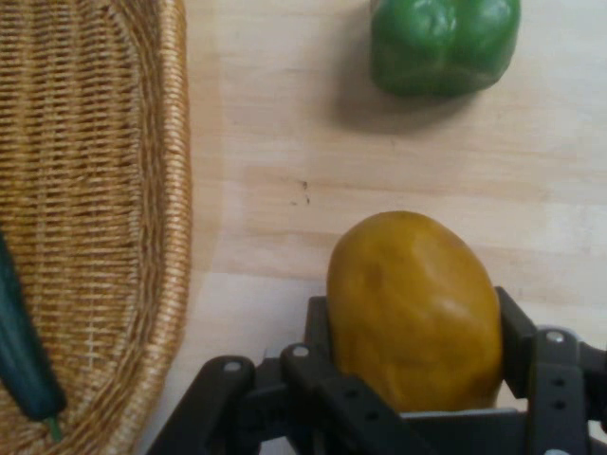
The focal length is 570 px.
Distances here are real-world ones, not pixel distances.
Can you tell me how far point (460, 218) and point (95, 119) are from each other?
0.635 ft

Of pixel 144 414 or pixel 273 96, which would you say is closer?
pixel 144 414

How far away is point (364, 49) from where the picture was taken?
0.300 metres

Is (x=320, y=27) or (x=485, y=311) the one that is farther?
(x=320, y=27)

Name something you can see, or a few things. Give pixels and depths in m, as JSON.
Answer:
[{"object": "mango", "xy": [414, 307], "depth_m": 0.152}, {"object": "cucumber", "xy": [21, 352], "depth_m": 0.260}, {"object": "wicker basket", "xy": [90, 218], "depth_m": 0.290}, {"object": "green bell pepper", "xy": [445, 43], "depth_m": 0.244}, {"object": "board", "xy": [285, 171], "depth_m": 0.290}]

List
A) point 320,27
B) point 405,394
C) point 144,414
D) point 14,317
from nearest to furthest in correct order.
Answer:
point 405,394, point 144,414, point 14,317, point 320,27

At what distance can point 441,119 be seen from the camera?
286 millimetres

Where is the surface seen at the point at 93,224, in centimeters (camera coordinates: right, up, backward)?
(-10.5, 0.1, -28.9)

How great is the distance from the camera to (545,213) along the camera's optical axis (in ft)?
0.887

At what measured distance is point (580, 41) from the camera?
0.939ft

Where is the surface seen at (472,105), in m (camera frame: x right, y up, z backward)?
(0.084, 0.060, -0.286)

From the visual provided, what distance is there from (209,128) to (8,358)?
144mm

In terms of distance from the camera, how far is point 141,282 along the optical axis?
0.276 m

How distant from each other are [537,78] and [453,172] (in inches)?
2.49

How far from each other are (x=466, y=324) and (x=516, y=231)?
0.134 meters

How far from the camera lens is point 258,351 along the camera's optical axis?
0.893 feet

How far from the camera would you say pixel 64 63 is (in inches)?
12.34

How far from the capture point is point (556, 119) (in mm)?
279
